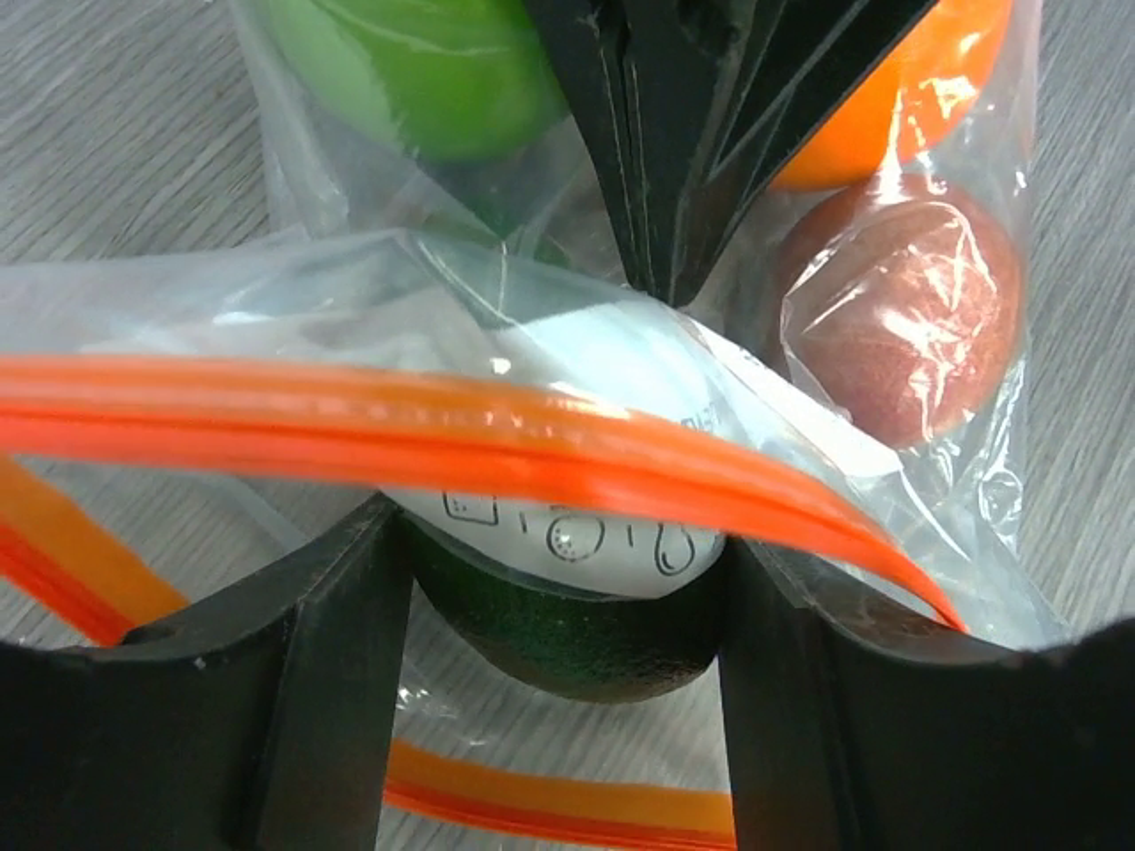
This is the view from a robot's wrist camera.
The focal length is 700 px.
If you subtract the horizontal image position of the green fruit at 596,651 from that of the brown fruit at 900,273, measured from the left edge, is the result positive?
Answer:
yes
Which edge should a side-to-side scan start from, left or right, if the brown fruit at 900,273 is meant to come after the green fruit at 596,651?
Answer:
left
